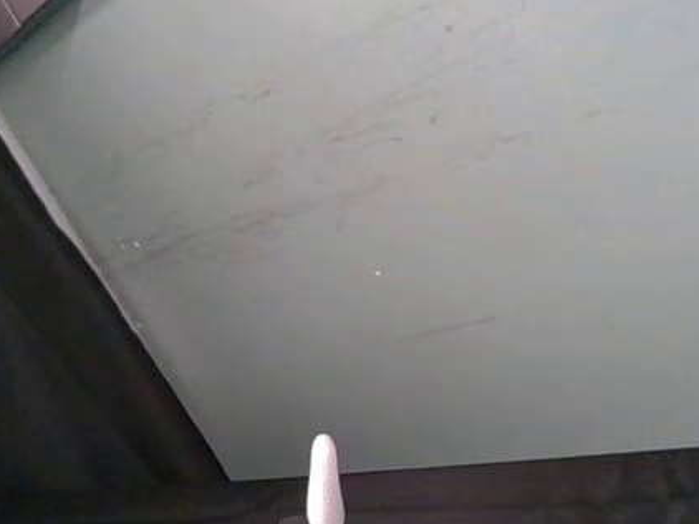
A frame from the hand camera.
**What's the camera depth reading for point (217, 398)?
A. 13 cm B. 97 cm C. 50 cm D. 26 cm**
B. 97 cm

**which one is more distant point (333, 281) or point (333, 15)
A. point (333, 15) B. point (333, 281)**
B. point (333, 281)

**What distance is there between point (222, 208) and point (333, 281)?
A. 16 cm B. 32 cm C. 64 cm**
A. 16 cm

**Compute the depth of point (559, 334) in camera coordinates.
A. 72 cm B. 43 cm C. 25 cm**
A. 72 cm

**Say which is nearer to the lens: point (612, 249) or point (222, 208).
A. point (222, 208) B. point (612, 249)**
B. point (612, 249)

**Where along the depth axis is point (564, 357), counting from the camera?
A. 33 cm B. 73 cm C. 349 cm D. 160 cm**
B. 73 cm

